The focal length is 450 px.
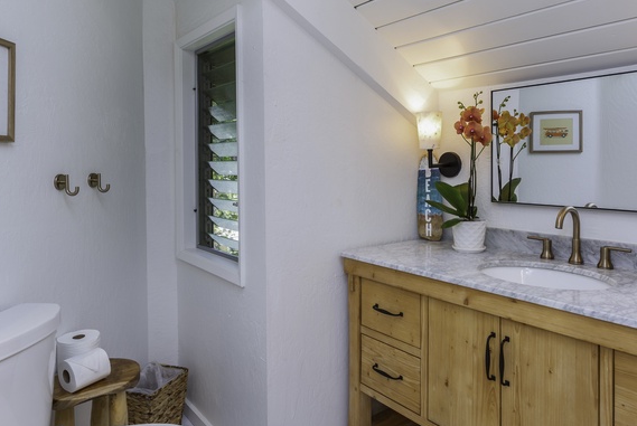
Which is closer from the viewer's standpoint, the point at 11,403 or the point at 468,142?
the point at 11,403

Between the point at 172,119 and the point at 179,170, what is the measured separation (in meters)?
0.26

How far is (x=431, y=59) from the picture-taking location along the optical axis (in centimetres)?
182

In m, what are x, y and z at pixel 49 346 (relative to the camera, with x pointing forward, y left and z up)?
(1.38, 0.76, -0.37)

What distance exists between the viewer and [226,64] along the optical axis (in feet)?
6.78

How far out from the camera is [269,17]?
1.54m

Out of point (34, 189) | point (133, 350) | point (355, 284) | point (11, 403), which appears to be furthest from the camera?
point (133, 350)

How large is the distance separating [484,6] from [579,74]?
49 centimetres

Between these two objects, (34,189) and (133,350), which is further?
(133,350)

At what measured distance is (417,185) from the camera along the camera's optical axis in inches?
82.1

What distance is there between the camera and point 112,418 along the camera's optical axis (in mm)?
1624

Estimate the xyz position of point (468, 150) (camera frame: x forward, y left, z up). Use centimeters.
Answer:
(195, -68, 29)

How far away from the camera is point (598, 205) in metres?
1.56

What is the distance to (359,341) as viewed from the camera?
1.81 metres

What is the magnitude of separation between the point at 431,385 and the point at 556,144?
1.02 metres

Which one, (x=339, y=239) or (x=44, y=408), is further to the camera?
(x=339, y=239)

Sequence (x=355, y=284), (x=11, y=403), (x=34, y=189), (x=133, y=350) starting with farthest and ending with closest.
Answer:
1. (x=133, y=350)
2. (x=355, y=284)
3. (x=34, y=189)
4. (x=11, y=403)

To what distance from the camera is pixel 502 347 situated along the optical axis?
1.29 m

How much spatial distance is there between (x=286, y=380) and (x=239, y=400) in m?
0.28

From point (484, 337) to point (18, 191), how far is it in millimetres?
1503

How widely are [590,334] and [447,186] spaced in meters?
0.85

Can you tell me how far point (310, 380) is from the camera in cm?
180

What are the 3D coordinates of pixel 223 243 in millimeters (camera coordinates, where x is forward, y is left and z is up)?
(2137, 432, -131)
